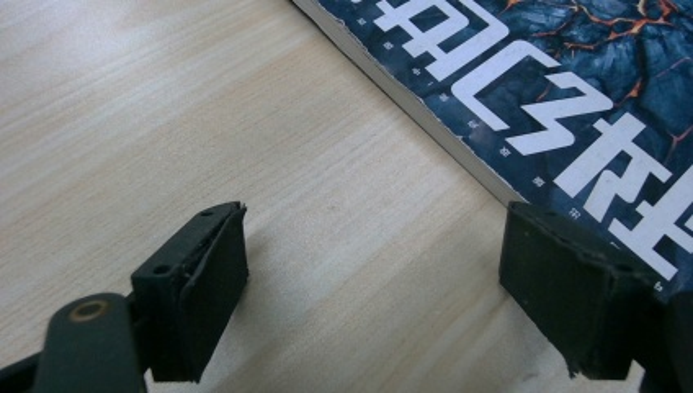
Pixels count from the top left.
Please report the distance between the lens and the point at (541, 212).
8.2 cm
Judging by depth only, is the magazine at (571, 105) nearer to the viewer than the point at (136, 18)? Return a boolean.
true
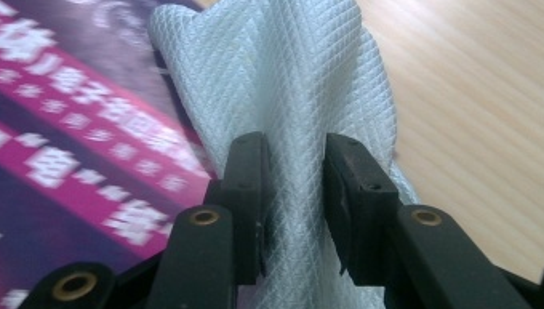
Please report the distance between the lens and the point at (463, 56).
16.7 cm
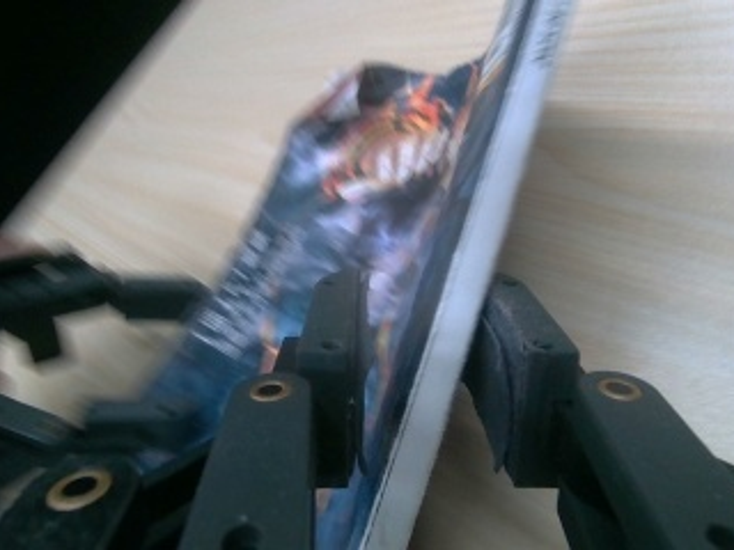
Please report the distance between the lens and the point at (237, 211).
27.1 cm
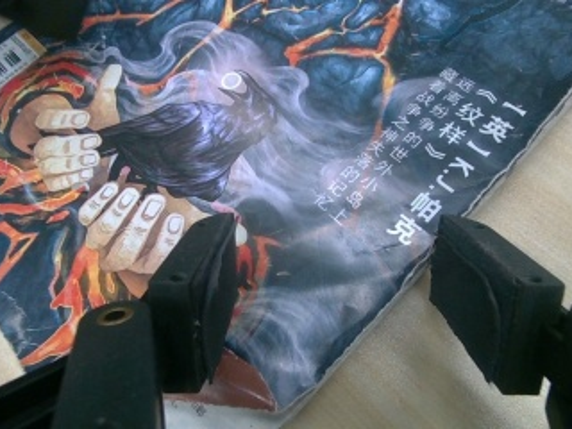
Please report the distance between the lens and the point at (193, 161).
11.3 cm
